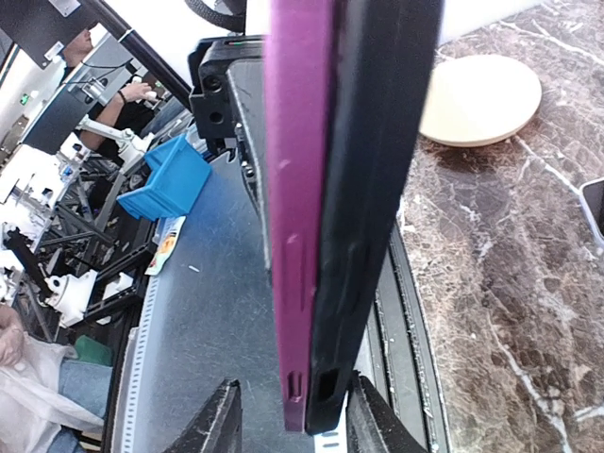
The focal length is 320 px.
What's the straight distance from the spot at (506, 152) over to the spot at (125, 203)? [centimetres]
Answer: 77.2
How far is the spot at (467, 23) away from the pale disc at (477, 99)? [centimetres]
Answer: 26.1
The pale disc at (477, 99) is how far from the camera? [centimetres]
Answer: 38.5
